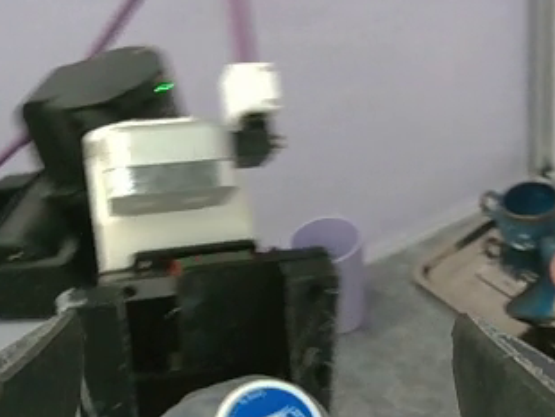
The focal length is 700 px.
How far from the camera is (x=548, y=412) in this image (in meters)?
0.095

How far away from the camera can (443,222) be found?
99.7 centimetres

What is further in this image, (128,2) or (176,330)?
(128,2)

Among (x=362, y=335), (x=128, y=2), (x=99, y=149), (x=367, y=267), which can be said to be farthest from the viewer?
(x=367, y=267)

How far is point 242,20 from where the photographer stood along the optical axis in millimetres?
790

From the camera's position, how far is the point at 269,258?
0.883 feet

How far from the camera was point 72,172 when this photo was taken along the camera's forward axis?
32.5cm

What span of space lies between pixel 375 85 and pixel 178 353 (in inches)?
26.64

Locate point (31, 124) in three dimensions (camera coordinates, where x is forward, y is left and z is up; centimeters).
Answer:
(31.9, 11.2, 3.8)

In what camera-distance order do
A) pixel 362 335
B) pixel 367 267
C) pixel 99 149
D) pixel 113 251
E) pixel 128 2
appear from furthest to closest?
pixel 367 267
pixel 362 335
pixel 128 2
pixel 113 251
pixel 99 149

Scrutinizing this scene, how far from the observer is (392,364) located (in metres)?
0.804

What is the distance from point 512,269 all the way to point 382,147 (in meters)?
0.234

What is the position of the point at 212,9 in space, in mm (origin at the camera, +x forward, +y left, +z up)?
(772, 71, 216)

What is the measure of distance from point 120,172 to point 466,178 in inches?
34.53

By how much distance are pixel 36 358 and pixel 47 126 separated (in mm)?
212

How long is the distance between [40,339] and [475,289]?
2.623 feet

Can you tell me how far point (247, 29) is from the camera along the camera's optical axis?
0.798 meters

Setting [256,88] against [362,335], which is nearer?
[256,88]

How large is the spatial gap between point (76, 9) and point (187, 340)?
1.771 ft

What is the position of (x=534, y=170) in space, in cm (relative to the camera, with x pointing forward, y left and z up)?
(106.8, -39.2, 5.7)

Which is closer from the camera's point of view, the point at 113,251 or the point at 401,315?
the point at 113,251

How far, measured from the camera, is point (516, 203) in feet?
2.978

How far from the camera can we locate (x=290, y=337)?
0.868ft
